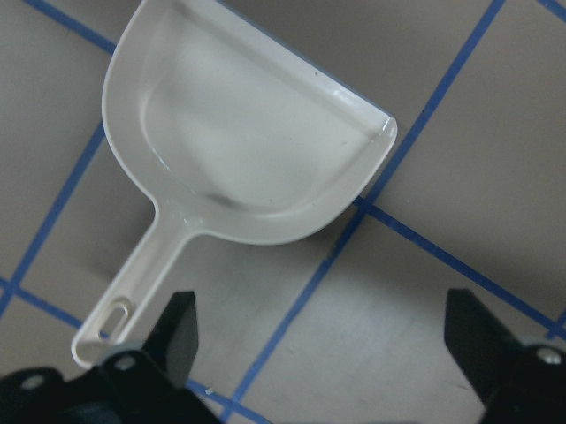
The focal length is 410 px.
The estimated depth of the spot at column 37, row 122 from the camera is three hundred eighty millimetres.
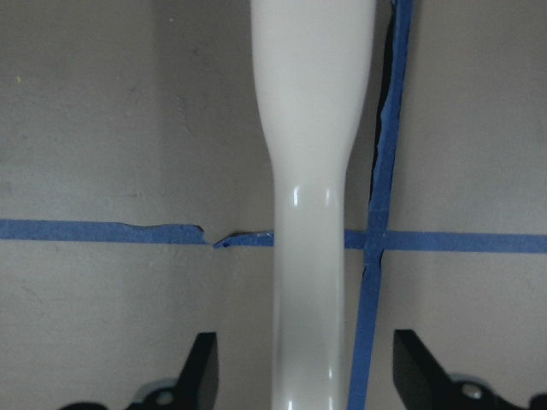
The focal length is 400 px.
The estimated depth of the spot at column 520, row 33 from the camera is one hundred seventy-one millimetres.
